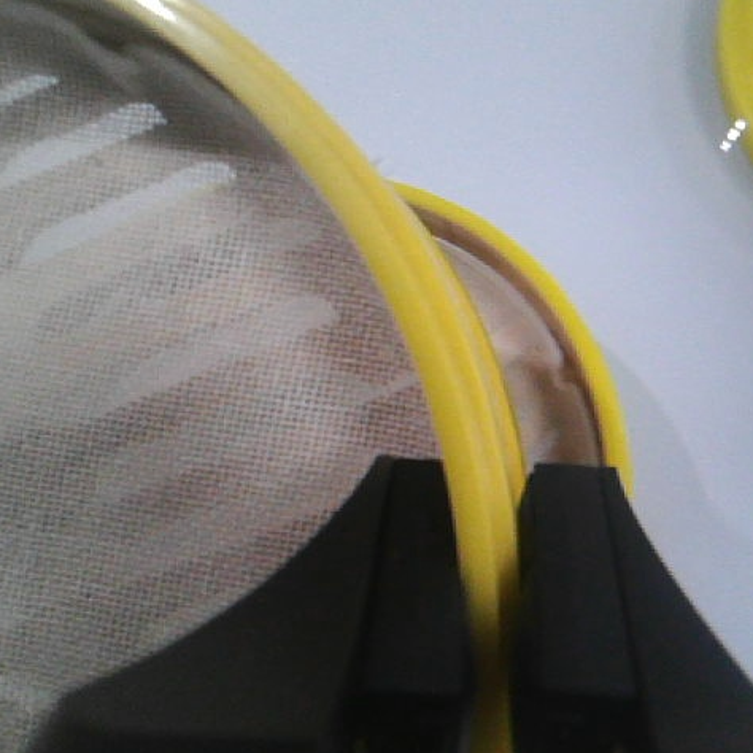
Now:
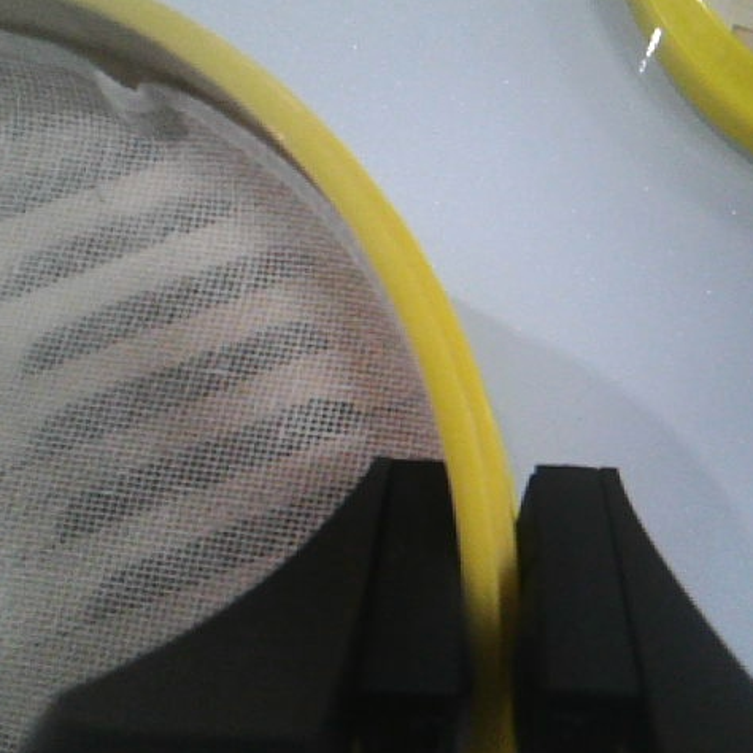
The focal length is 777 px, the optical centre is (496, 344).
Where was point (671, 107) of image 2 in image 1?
[751, 185]
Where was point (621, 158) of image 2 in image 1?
[711, 222]
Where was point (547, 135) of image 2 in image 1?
[653, 201]
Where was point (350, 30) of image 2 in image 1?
[503, 112]
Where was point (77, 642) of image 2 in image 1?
hidden
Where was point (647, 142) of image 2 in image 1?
[731, 211]
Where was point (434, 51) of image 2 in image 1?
[567, 131]
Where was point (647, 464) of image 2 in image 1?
[720, 460]
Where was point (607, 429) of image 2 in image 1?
[690, 431]
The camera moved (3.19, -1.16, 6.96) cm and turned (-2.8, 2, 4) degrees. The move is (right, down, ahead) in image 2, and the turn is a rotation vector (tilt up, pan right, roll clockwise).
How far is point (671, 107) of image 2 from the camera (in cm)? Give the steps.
Same point in image 1: (751, 185)
Lens distortion: small
Corrected for the turn = (751, 185) rotated by (2.8, -2, -4) degrees = (711, 130)
Shift in x = 711 − 671 = 40 px
Pixels from centre = 711 − 496 = 215 px
Depth = (focal length × move right − pixels from centre × move ahead) ÷ shift = (777 × 3.19 − 215 × 6.96) ÷ 40 = (2478.63 − 1496.4) ÷ 40 = 982.23 ÷ 40 = 24.6 cm
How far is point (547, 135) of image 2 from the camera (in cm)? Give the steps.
Same point in image 1: (653, 201)
Lens distortion: small
Corrected for the turn = (653, 201) rotated by (2.8, -2, -4) degrees = (615, 153)
Shift in x = 615 − 547 = 68 px
Pixels from centre = 615 − 496 = 119 px
Depth = (focal length × move right − pixels from centre × move ahead) ÷ shift = (777 × 3.19 − 119 × 6.96) ÷ 68 = (2478.63 − 828.24) ÷ 68 = 1650.39 ÷ 68 = 24.3 cm
